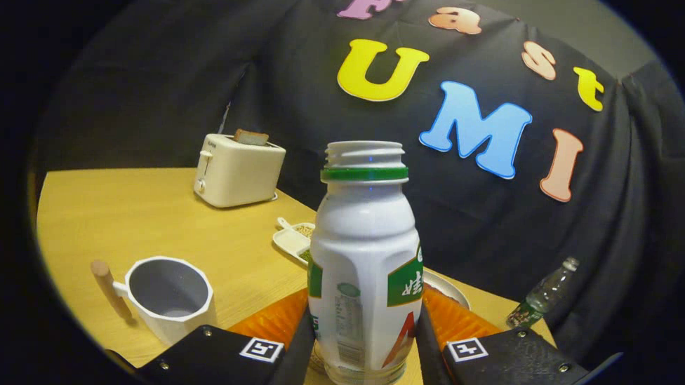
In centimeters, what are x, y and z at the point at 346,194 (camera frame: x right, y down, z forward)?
(0.2, 0.1, 9.5)

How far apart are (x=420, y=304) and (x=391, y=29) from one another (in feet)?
3.652

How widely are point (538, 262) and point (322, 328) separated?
87.2 cm

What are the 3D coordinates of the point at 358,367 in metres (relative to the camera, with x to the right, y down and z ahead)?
(0.005, 0.118, 0.097)

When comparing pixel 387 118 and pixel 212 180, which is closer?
pixel 212 180

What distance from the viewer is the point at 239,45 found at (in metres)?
0.971

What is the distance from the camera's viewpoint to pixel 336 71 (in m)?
0.851

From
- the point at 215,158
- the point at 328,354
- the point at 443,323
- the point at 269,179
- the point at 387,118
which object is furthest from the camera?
the point at 387,118

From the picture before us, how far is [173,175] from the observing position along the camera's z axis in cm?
65.1

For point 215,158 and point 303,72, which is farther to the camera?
point 303,72

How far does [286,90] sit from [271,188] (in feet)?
1.937

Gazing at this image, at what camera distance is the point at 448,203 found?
701 mm

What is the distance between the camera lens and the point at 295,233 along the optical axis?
503 millimetres

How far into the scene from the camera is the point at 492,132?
0.633 metres

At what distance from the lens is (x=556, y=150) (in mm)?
534

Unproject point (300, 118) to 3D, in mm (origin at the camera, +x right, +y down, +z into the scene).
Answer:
(-185, -355, 918)

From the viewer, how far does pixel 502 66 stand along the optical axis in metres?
0.587

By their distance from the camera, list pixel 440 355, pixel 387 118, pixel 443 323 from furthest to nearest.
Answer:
pixel 387 118 > pixel 443 323 > pixel 440 355

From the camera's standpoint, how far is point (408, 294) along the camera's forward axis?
0.092m

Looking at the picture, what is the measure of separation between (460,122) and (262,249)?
0.732m

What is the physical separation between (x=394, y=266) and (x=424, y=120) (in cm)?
75.9

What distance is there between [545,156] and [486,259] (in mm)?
473
